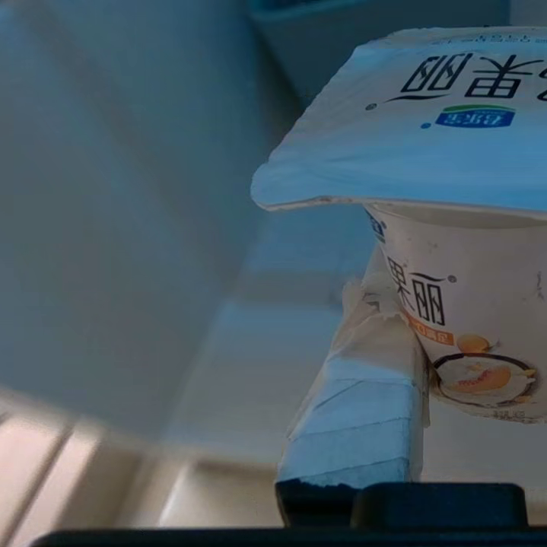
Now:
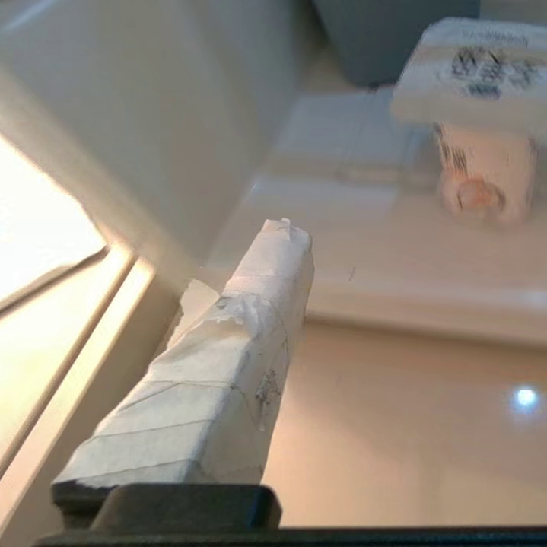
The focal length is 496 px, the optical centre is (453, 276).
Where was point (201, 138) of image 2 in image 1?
[131, 289]
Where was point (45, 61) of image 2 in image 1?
out of view
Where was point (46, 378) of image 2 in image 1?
out of view
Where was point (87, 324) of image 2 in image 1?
[22, 500]
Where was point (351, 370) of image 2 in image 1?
out of view
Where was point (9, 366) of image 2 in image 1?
out of view
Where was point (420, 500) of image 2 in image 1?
out of view
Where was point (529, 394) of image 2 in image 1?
out of view
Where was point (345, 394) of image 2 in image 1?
out of view
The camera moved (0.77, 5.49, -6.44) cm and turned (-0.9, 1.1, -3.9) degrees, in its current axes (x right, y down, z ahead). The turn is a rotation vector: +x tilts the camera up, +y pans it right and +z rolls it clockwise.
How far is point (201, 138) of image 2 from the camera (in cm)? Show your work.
Match in image 1: (131, 289)
Lens distortion: small
Corrected for the turn = (131, 289) rotated by (0.9, -1.1, 3.9) degrees = (117, 259)
Shift in y = 259 - 138 = 121 px
Pixels from centre = 259 - 276 = -17 px
Depth = (focal length * move down - pixels from centre * move ahead) / shift = (496 * 5.49 - (-17) * (-6.44)) / 121 = (2723.04 - 109.48) / 121 = 2613.56 / 121 = 21.6 cm
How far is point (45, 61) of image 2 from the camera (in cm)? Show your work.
Match in image 1: out of view, so can't triangulate
Estimated depth ≈ 15.0 cm
